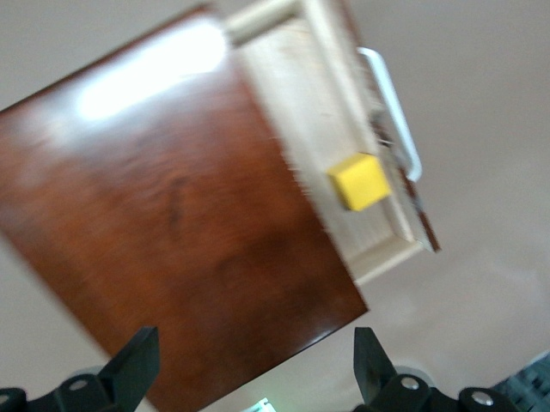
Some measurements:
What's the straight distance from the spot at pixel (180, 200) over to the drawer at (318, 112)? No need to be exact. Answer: 19 centimetres
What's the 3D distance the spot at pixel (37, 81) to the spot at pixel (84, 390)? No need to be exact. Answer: 48 centimetres
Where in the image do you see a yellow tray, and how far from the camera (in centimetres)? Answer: Not visible
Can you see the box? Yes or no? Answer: Yes
